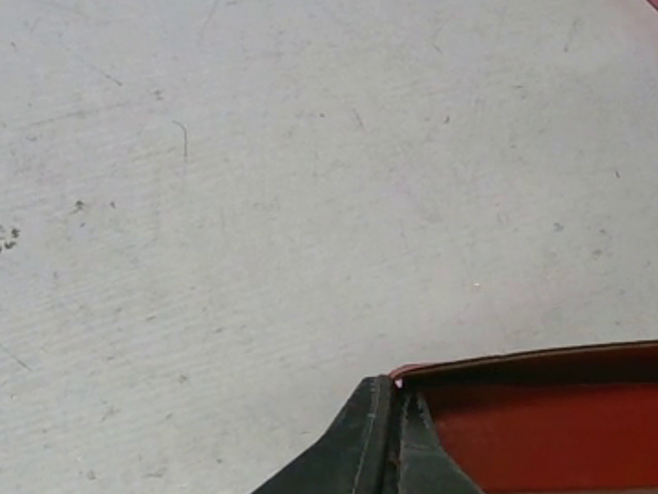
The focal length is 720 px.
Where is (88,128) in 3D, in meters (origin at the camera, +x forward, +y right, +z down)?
(0.291, -0.090, -0.044)

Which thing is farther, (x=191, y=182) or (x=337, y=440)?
(x=191, y=182)

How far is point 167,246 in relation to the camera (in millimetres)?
264

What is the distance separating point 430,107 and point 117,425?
6.68 inches

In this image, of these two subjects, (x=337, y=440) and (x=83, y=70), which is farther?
(x=83, y=70)

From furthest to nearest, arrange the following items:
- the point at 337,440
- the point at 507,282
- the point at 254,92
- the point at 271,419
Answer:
the point at 254,92, the point at 507,282, the point at 271,419, the point at 337,440

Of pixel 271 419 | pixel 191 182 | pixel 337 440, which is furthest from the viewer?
pixel 191 182

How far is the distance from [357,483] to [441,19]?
27.2cm

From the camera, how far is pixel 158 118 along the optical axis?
294 mm

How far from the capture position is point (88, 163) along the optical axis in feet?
0.93

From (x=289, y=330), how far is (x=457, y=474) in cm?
15.6

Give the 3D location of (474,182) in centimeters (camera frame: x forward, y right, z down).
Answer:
(27.8, 5.7, -2.5)

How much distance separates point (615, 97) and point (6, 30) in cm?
25.3

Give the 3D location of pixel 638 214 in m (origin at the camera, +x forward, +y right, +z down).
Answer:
(0.269, 0.120, -0.013)

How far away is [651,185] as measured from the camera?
0.28m

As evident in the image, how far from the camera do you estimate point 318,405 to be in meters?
0.23

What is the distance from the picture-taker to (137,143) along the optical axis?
287 millimetres

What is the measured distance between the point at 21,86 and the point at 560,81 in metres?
0.22

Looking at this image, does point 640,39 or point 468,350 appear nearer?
point 468,350

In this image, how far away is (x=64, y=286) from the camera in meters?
0.26

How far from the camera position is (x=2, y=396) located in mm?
235

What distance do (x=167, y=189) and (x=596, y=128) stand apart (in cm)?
17.2

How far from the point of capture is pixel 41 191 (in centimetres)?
27.6
